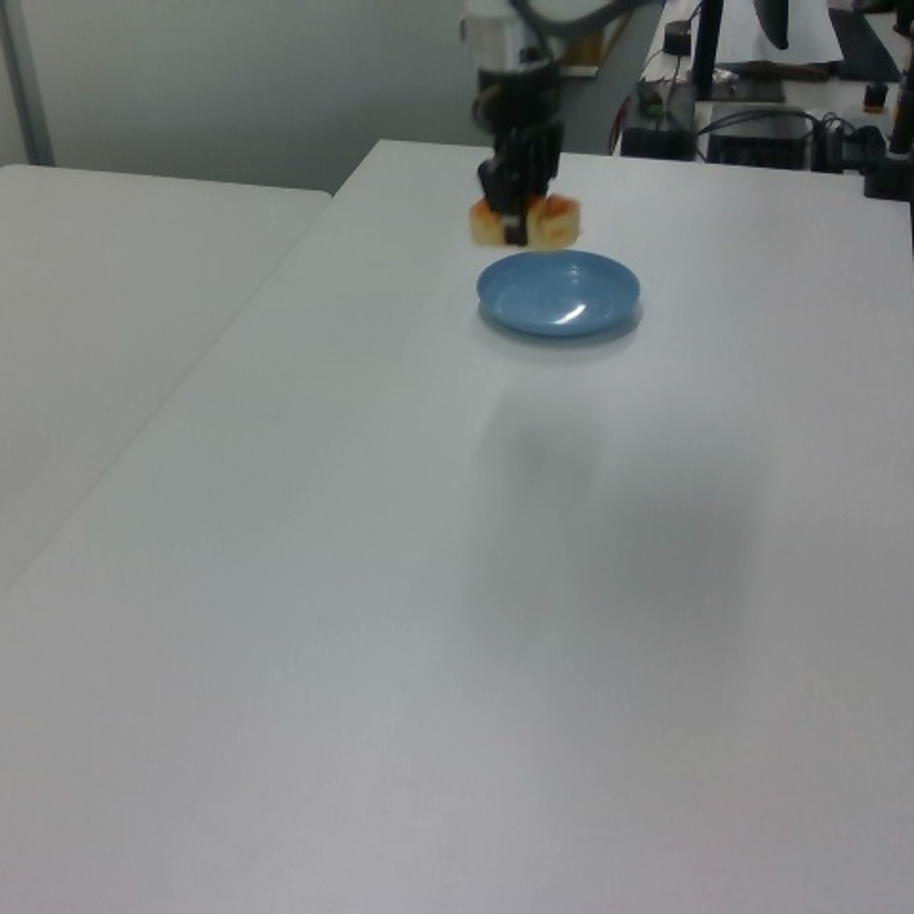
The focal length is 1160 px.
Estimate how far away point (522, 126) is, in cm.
107.7
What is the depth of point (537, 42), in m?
1.028
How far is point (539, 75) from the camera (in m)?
1.062
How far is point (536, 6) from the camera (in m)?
0.911
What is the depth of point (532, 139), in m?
1.117
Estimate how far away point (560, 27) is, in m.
0.917
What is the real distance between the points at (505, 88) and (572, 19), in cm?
16.0
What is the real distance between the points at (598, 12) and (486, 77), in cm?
19.1
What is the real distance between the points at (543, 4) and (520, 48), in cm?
12.5
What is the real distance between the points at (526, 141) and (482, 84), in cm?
7.1
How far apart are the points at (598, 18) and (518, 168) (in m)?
0.220
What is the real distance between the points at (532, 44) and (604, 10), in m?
0.137
